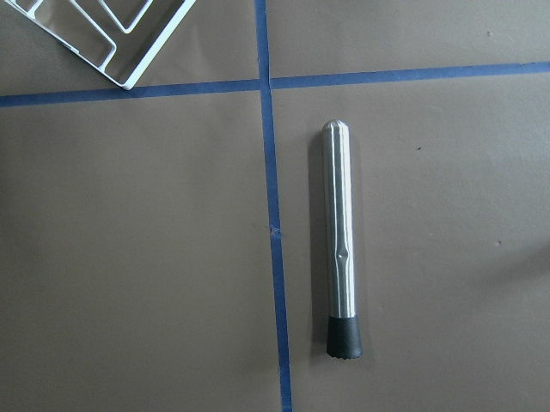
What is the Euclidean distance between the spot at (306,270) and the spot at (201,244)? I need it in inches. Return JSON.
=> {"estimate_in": 3.9}
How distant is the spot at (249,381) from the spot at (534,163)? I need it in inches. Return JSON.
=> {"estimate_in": 13.1}
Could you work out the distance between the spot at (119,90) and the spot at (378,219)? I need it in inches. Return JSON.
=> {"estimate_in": 10.3}
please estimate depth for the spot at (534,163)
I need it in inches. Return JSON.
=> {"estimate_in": 14.5}
